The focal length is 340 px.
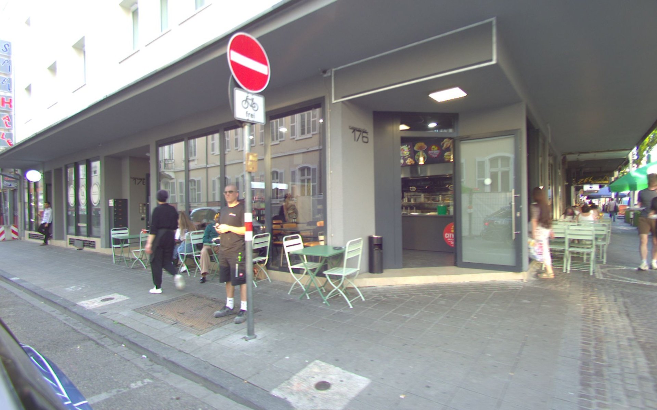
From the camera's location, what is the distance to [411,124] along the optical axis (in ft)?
24.4

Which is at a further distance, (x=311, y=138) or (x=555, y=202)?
(x=311, y=138)

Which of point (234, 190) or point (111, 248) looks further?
point (111, 248)

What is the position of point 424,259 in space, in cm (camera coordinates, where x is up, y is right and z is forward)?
(-111, 207, 700)

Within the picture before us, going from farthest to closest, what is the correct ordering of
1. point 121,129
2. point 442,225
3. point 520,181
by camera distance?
point 121,129 → point 442,225 → point 520,181

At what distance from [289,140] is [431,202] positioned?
44.1 feet

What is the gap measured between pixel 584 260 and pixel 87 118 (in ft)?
38.2

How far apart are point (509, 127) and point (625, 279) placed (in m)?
3.19

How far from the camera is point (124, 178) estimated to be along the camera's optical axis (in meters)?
11.3

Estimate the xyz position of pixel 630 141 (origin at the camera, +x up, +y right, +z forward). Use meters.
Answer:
(2.21, 11.15, 12.39)

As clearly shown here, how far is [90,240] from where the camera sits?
38.5 feet

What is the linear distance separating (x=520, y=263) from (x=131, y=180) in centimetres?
1112

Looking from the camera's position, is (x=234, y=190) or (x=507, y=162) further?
(x=507, y=162)

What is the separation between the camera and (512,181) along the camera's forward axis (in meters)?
5.71

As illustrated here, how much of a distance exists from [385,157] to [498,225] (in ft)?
7.43

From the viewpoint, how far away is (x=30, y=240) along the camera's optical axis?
53.9ft

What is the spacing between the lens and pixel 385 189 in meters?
6.09

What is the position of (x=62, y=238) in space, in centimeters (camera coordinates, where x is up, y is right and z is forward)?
(-140, -1092, 1430)

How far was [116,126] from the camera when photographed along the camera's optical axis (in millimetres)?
8917

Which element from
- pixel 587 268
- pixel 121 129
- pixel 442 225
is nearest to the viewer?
pixel 587 268

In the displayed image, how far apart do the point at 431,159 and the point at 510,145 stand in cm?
425

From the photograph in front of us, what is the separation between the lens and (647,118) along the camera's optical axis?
8988 mm

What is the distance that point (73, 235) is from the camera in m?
12.8
